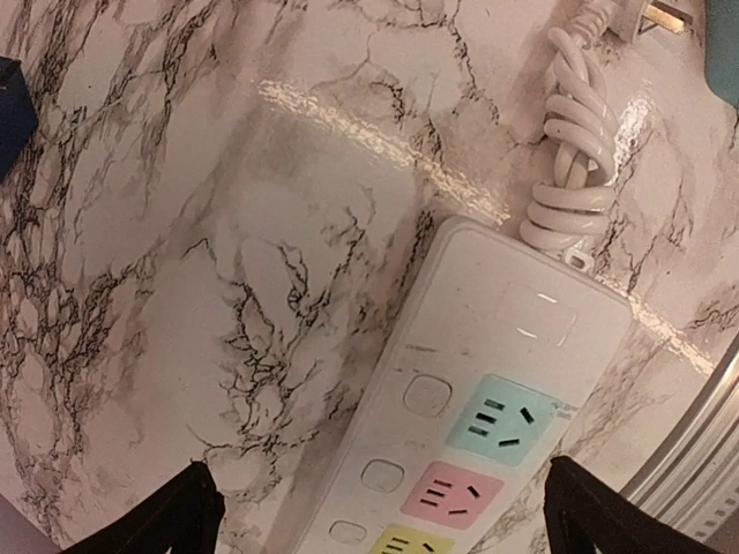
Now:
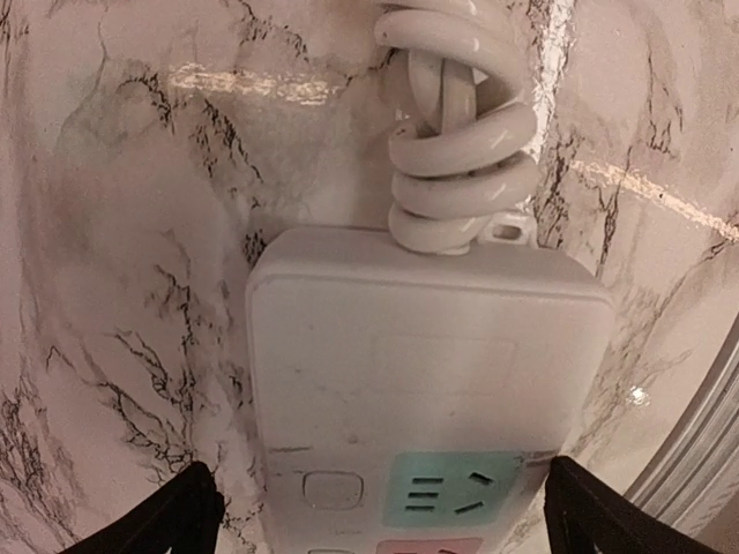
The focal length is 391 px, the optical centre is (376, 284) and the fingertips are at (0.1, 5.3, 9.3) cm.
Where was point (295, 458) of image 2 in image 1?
[420, 358]
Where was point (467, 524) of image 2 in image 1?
[500, 461]
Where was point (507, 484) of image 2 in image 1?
[541, 427]
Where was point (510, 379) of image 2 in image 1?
[567, 339]
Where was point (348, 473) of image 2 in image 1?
[446, 382]
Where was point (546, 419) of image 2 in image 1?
[578, 380]
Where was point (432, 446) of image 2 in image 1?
[509, 373]
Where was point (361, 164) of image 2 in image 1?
[507, 196]
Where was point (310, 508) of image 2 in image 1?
[402, 409]
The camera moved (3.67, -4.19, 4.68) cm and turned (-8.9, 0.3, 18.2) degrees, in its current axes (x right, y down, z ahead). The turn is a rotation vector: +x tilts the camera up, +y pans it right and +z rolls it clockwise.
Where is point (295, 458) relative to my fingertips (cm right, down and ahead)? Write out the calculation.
Match in image 1: (420, 358)
Lens distortion: noticeable, but triangulation still works here
Corrected for the turn = (420, 358) rotated by (8.9, -0.3, -18.2) degrees = (428, 281)
Parallax in y = 281 - 458 = -177 px
Pixels from centre = 281 - 284 = -3 px
Depth = (focal length * move down - pixels from centre * move ahead) / parallax = (391 * (-4.19) - (-3) * 4.68) / (-177) = (-1638.29 - (-14.04)) / (-177) = -1624.25 / (-177) = 9.2 cm
Right of the camera ≈ -2.1 cm
Down from the camera ≈ 4.5 cm
From the fingertips = (right, down, depth) - fingertips = (-2.1, 4.5, 9.2) - (0.1, 5.3, 9.3) = (-2.2, -0.8, -0.1) cm
Is that point where the fingertips would close? maybe
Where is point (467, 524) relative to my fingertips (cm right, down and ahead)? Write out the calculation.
Match in image 1: (500, 461)
Lens distortion: too large to triangulate
Depth ≈ 9.8 cm
Right of the camera ≈ 2.7 cm
Down from the camera ≈ 7.1 cm
From the fingertips = (right, down, depth) - fingertips = (2.7, 7.1, 9.8) - (0.1, 5.3, 9.3) = (2.6, 1.8, 0.5) cm
Is that point where the fingertips would close? no
